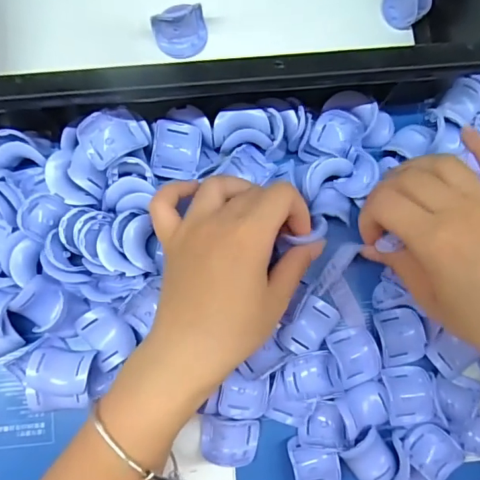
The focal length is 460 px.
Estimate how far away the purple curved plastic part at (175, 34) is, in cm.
32.4
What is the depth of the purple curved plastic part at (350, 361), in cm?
30.8
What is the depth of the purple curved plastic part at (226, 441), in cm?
30.1
